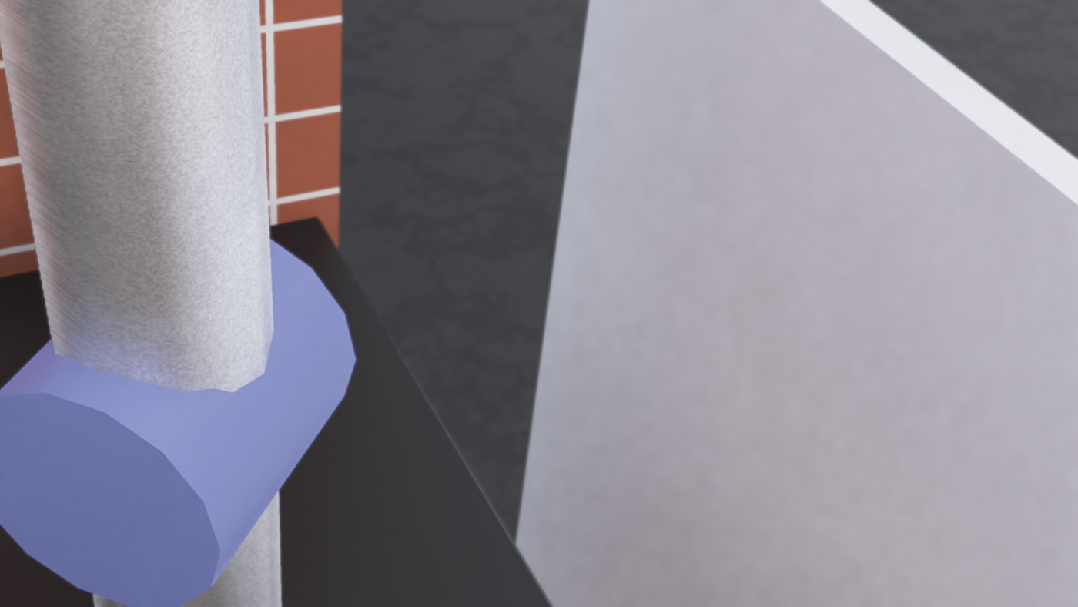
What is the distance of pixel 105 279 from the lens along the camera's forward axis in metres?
0.297

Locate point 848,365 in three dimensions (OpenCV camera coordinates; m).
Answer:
(0.132, 0.026, 0.600)

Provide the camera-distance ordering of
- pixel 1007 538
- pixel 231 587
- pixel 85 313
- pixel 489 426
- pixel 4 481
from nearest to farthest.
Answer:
1. pixel 85 313
2. pixel 4 481
3. pixel 231 587
4. pixel 1007 538
5. pixel 489 426

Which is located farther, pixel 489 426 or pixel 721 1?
pixel 489 426

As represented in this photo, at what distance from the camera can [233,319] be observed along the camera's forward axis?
0.316m

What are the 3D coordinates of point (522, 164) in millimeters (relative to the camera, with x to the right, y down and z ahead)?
(-29, -243, 2456)

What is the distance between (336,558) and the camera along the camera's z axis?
0.547 m

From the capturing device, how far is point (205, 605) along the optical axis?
1.204 ft

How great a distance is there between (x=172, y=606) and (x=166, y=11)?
0.151 metres

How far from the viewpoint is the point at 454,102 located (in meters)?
2.595

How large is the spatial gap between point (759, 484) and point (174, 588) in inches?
15.83

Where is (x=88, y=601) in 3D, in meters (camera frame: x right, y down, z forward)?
(-0.167, 0.110, 0.520)

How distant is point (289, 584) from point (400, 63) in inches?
87.74

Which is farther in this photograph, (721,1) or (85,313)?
(721,1)

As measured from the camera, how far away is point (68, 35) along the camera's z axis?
262mm

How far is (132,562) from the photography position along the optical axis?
335 mm

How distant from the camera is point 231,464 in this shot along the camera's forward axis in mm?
321

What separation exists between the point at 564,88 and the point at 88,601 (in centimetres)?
222.8

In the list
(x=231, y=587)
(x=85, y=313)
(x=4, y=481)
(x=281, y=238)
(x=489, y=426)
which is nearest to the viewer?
(x=85, y=313)

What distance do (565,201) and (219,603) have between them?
1.567 feet

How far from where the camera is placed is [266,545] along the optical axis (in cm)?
37.4

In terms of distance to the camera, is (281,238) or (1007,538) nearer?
(1007,538)

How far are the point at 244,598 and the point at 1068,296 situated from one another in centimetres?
29.0
